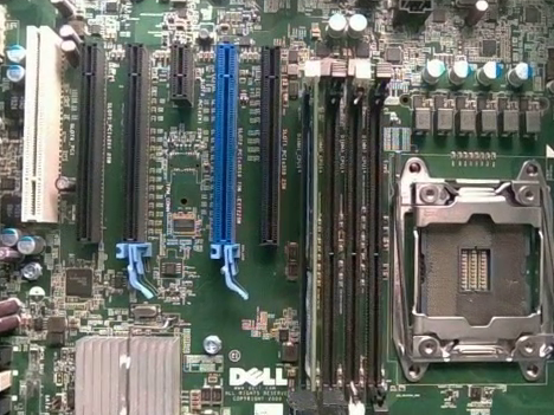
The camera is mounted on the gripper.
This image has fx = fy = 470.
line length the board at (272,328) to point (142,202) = 8.3 cm.
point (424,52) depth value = 22.3 cm.
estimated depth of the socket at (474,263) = 21.4 cm.
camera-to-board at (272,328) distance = 21.5 cm.
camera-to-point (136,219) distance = 21.1 cm.
